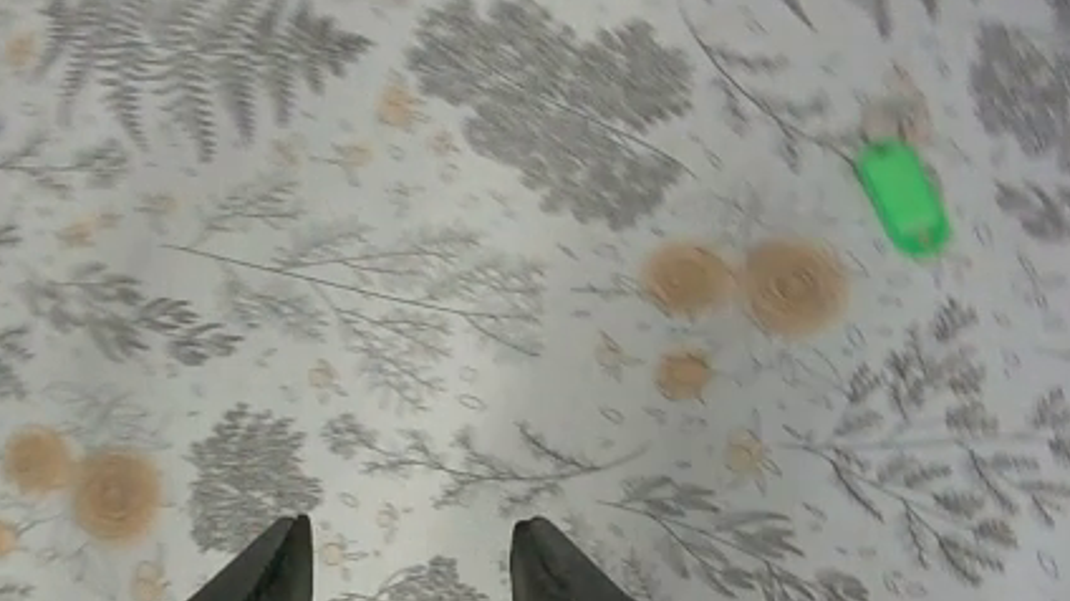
Is the green key at (899,185) under 5 cm wide? Answer in JSON.
=> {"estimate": true}
Right or left: which way would the green key at (899,185) need to move to be horizontally centred in the frame? Answer in JSON.
=> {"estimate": "left"}
